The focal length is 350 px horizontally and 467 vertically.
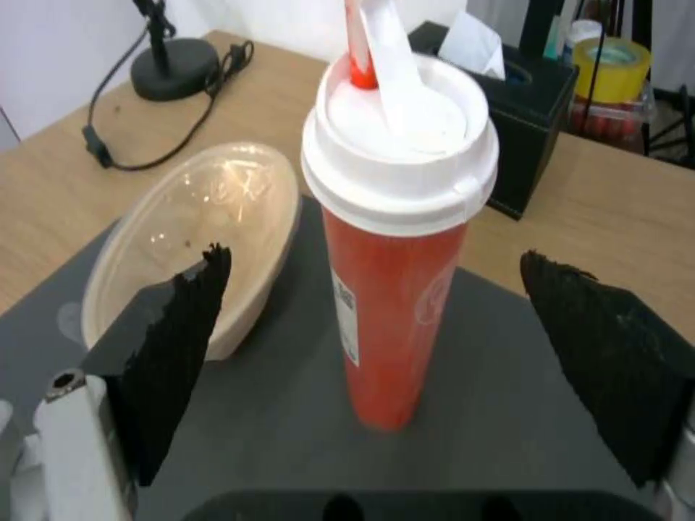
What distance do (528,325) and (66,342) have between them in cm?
42.0

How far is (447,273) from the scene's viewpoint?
169mm

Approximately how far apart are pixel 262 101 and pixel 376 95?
0.456 metres

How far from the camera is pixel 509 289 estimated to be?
13.45 inches

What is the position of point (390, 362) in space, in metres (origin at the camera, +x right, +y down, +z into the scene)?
(0.024, 0.044, 0.203)

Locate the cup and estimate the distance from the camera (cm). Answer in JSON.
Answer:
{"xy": [394, 289], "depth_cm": 16.2}

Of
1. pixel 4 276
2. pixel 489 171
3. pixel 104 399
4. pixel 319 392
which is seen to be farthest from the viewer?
pixel 4 276

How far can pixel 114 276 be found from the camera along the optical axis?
10.87 inches

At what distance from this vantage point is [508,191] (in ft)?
1.280

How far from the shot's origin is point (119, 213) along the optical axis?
1.373 ft

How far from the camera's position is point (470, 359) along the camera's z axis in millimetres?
301

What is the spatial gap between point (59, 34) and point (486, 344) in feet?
3.305

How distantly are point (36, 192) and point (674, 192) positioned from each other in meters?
0.792

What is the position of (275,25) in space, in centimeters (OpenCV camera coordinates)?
(-14.3, -34.4, 68.0)

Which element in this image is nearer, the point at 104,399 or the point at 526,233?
the point at 104,399

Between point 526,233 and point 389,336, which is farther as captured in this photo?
point 526,233

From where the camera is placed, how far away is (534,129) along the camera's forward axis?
34.6cm

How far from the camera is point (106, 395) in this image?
69mm
